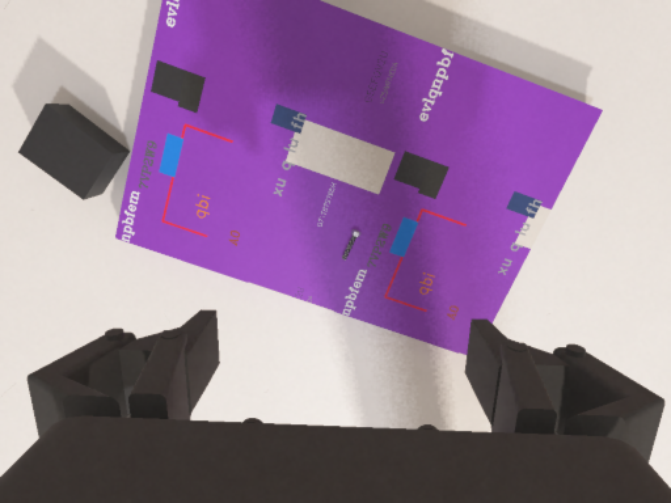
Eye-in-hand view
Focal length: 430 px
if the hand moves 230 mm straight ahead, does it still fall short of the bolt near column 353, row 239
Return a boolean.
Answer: false
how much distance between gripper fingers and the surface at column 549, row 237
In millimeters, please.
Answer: The gap is 178 mm.
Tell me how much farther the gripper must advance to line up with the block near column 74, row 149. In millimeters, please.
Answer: The block near column 74, row 149: 109 mm.
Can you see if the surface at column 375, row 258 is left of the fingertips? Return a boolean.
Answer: false
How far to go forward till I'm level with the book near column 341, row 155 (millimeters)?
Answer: Close to 116 mm.
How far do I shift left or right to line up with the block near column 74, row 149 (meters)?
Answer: From here, 0.146 m left.
